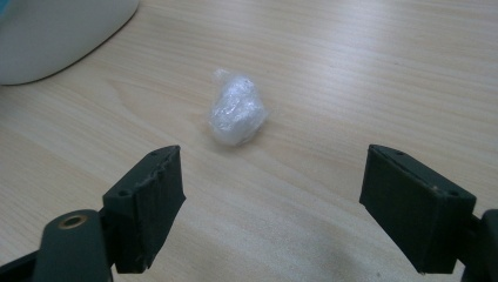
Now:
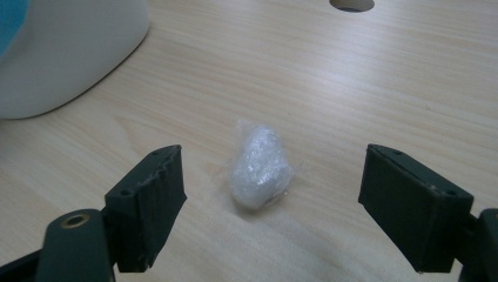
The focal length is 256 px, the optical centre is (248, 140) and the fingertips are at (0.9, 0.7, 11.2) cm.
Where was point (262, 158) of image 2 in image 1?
[239, 100]
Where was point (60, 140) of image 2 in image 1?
[56, 101]
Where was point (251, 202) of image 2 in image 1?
[229, 138]
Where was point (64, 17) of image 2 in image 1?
out of view
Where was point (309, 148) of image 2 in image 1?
[285, 98]
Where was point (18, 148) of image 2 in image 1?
[17, 108]
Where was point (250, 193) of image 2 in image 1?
[226, 128]
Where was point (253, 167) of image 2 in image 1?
[229, 107]
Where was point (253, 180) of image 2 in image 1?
[229, 117]
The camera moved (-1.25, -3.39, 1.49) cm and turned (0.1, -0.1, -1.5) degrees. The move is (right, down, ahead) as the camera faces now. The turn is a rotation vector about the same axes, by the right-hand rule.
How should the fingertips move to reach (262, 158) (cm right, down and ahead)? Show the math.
Same point in image 1: (239, 100)
Lens distortion: small
With the camera's turn undone = (239, 100) rotated by (-0.1, 0.1, 1.5) degrees = (240, 100)
Shift in y = 100 - 158 = -58 px
Pixels from centre = 100 - 140 = -40 px
Depth = (focal length * move down - pixels from centre * move ahead) / shift = (256 * (-3.39) - (-40) * 1.49) / (-58) = (-867.84 - (-59.6)) / (-58) = -808.24 / (-58) = 13.9 cm
Right of the camera = (x - centre x) * depth / focal length = (262 - 248) * 13.9 / 256 = 0.8 cm
Down from the camera = (y - centre y) * depth / focal length = (158 - 140) * 13.9 / 256 = 1.0 cm
From the fingertips = (right, down, depth) - fingertips = (0.8, 1.0, 13.9) - (0.9, 0.7, 11.2) = (-0.1, 0.3, 2.7) cm
Between the fingers? no
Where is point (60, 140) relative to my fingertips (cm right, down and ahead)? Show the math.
Same point in image 1: (56, 101)
Lens distortion: small
With the camera's turn undone = (56, 101) rotated by (-0.1, 0.1, 1.5) degrees = (58, 97)
Shift in y = 97 - 140 = -43 px
Pixels from centre = 97 - 140 = -43 px
Depth = (focal length * move down - pixels from centre * move ahead) / shift = (256 * (-3.39) - (-43) * 1.49) / (-43) = (-867.84 - (-64.07)) / (-43) = -803.77 / (-43) = 18.7 cm
Right of the camera: about -13.9 cm
Down from the camera: about 0.0 cm
From the fingertips = (right, down, depth) - fingertips = (-13.9, 0.0, 18.7) - (0.9, 0.7, 11.2) = (-14.8, -0.7, 7.5) cm
Between the fingers? no
